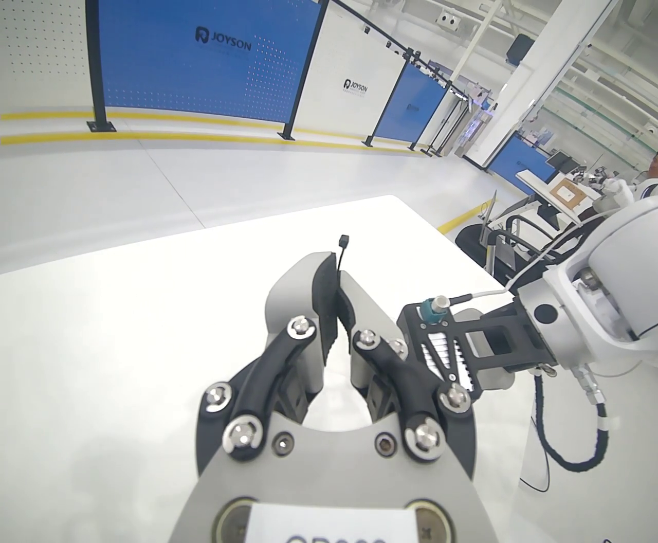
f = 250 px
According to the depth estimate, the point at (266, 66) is 1.8 m from the camera.
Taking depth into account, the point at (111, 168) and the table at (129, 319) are 1.5 m apart.
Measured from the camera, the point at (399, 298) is 0.5 m away.
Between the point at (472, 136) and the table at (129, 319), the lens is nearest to the table at (129, 319).
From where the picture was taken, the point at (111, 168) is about 1.2 m away.
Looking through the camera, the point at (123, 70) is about 1.3 m away.
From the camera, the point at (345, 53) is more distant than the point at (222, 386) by 2.1 m.
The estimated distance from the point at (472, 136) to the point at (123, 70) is 5.4 m.
